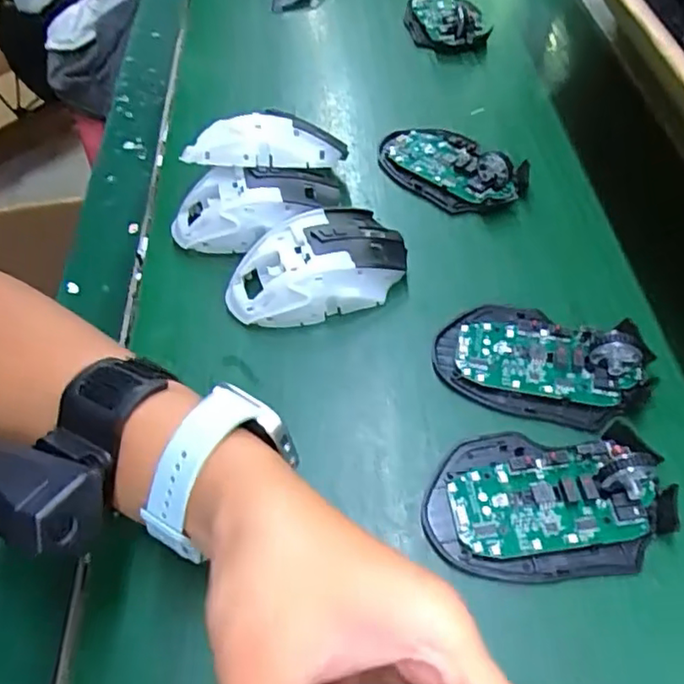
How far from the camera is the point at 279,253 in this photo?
1.245 ft

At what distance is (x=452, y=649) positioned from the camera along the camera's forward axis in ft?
0.636

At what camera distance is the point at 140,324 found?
1.303 feet

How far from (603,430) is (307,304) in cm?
17.8

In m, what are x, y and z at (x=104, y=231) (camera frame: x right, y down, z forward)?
(-0.172, -0.080, 0.448)

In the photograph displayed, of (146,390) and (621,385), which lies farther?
(621,385)

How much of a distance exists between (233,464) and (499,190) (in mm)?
289

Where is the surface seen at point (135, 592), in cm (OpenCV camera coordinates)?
(-9.5, 11.5, 28.4)

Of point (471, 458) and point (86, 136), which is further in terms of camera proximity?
point (86, 136)

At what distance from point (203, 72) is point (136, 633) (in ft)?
3.049

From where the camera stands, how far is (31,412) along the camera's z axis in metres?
0.289

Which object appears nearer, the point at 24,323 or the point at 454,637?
the point at 454,637

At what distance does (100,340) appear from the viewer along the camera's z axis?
302mm

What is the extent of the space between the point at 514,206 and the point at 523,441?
0.609 feet

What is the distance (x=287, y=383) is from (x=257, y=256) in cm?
8.6

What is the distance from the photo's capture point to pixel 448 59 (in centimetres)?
56.3

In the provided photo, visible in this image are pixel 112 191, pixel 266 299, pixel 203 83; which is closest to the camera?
pixel 266 299

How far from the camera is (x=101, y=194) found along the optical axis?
470 millimetres

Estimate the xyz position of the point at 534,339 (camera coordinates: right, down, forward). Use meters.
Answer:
(0.111, -0.002, 0.355)

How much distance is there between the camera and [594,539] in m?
0.290

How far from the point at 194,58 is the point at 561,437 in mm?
903

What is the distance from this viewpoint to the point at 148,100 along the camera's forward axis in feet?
1.797

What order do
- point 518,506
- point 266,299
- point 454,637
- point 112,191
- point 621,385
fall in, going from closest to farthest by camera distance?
point 454,637, point 518,506, point 621,385, point 266,299, point 112,191
